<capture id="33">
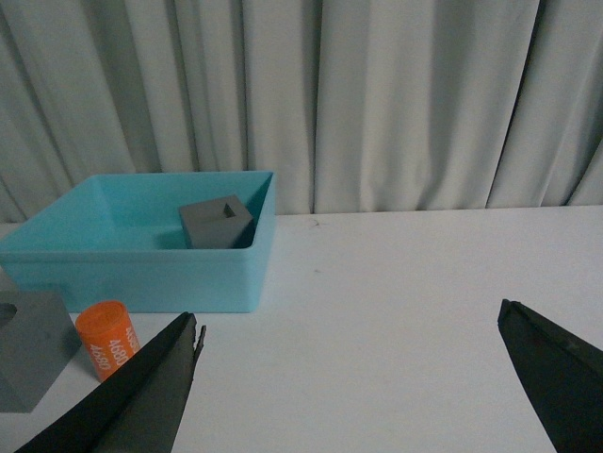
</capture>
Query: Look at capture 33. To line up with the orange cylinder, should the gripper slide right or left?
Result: left
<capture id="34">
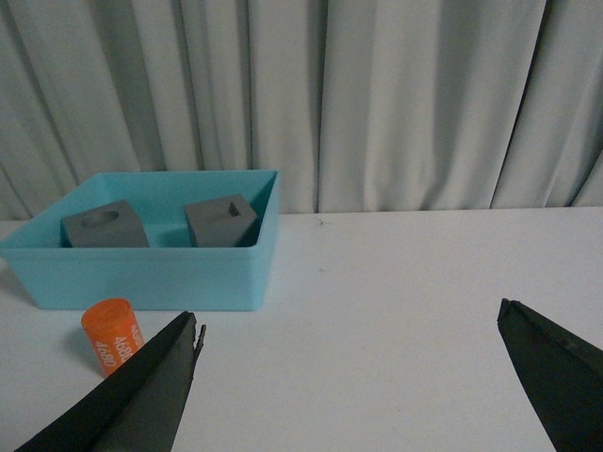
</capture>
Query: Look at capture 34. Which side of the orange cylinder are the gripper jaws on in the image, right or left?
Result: right
